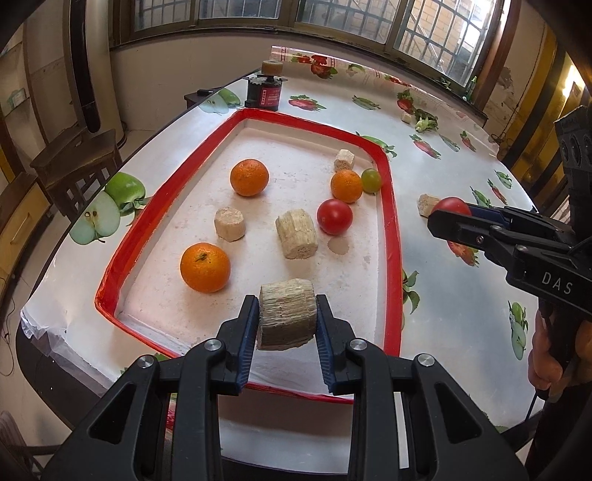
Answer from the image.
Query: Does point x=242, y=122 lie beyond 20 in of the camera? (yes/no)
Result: no
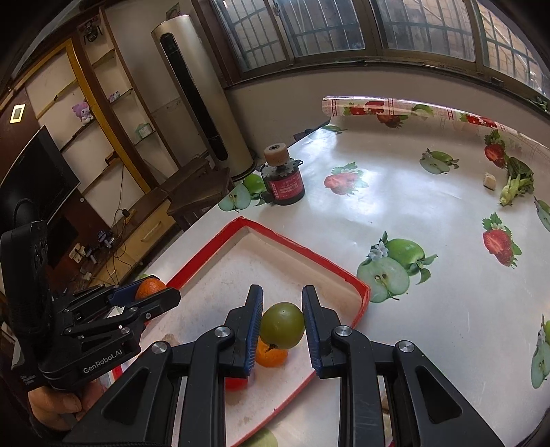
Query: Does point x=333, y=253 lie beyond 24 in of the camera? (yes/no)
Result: no
